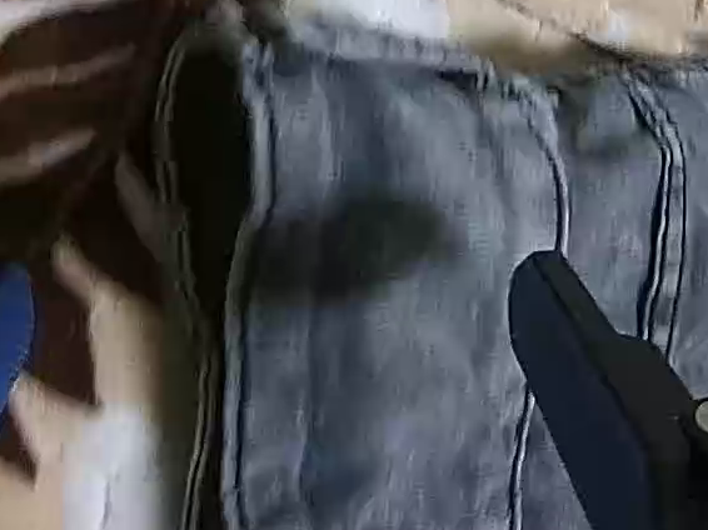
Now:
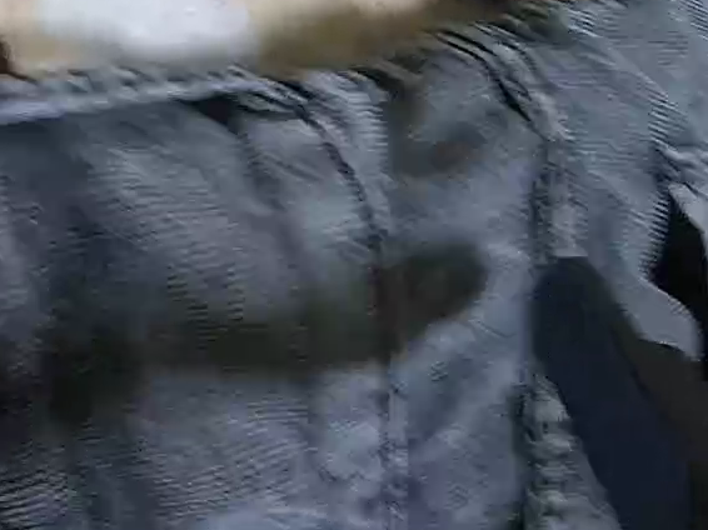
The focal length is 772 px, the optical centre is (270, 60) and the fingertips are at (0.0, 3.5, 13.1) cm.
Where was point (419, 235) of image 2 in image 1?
[586, 211]
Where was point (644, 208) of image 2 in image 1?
out of view
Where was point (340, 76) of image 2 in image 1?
[532, 81]
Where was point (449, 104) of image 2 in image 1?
[605, 117]
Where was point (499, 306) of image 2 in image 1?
[624, 278]
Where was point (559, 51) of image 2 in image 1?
[678, 97]
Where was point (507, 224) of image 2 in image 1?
[638, 212]
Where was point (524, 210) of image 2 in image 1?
[651, 212]
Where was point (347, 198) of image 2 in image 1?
[544, 168]
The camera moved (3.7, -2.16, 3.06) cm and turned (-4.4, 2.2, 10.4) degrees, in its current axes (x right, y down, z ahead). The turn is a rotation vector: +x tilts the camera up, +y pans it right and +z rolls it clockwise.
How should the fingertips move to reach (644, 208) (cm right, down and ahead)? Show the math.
Match in image 1: out of view, so can't triangulate
Depth: about 14.8 cm
Right of the camera: about 7.9 cm
Down from the camera: about 3.1 cm
Offset = (right, down, depth) - fingertips = (7.9, 3.1, 14.8) - (0.0, 3.5, 13.1) = (7.9, -0.4, 1.7) cm
Between the fingers? no
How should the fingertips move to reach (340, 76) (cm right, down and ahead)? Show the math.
Match in image 1: (532, 81)
Lens distortion: too large to triangulate
Depth: about 13.1 cm
Right of the camera = (x - centre x) * depth / focal length = (340 - 270) * 13.1 / 772 = 1.2 cm
Down from the camera = (y - centre y) * depth / focal length = (76 - 60) * 13.1 / 772 = 0.3 cm
Offset = (right, down, depth) - fingertips = (1.2, 0.3, 13.1) - (0.0, 3.5, 13.1) = (1.2, -3.2, 0.0) cm
Between the fingers? no
